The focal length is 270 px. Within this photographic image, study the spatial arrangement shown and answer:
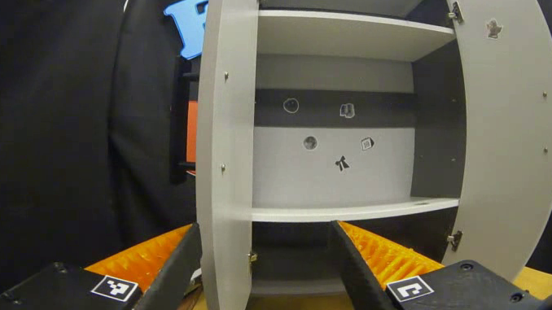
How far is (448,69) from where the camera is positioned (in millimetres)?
498

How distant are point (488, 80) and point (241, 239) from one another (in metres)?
0.54

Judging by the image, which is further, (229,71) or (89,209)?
(89,209)

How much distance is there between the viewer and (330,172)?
0.74 metres

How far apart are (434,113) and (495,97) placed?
0.24 metres

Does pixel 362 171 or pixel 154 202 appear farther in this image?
pixel 154 202

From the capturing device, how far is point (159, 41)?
819 millimetres

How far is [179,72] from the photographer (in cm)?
21.8

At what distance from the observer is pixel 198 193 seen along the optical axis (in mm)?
201

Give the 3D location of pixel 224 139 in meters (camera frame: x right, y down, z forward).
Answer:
(-0.048, -0.015, 0.237)

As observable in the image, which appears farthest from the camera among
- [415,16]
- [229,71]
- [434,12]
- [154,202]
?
[154,202]

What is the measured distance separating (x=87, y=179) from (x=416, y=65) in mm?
1103

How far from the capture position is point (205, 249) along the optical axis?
0.20 m

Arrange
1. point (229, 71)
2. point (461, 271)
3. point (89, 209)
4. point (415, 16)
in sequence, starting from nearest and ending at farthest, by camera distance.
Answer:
point (461, 271) → point (229, 71) → point (415, 16) → point (89, 209)

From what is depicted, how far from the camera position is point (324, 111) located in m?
0.71

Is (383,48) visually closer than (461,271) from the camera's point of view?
No

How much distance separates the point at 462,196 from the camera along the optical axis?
46.5 cm

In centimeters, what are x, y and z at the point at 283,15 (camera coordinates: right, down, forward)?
(1.6, -30.1, 42.9)

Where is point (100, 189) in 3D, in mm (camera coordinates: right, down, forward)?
(-581, 158, 728)

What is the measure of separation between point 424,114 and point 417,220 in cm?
35.2

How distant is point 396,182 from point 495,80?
474 mm

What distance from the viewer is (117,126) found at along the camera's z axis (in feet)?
2.55

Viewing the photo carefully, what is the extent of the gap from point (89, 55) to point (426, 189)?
44.45 inches
